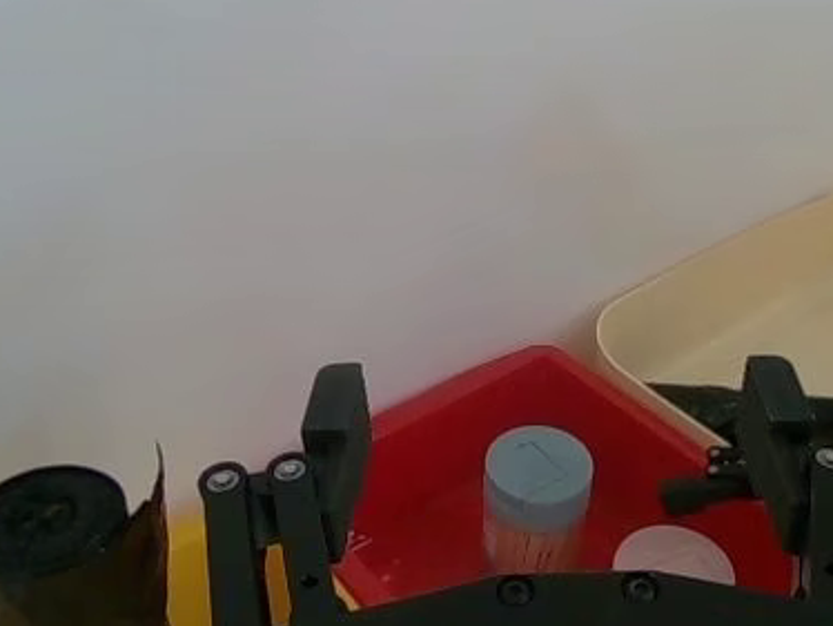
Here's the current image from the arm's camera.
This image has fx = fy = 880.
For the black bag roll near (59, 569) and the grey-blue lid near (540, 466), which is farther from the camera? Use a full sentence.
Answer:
Of the black bag roll near (59, 569) and the grey-blue lid near (540, 466), the camera is farther from the grey-blue lid.
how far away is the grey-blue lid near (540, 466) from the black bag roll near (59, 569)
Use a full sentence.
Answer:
The actual distance between the black bag roll near (59, 569) and the grey-blue lid near (540, 466) is close to 21.9 centimeters.
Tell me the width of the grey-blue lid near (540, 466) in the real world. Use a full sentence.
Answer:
Side to side, the width of the grey-blue lid near (540, 466) is about 4.8 centimeters.
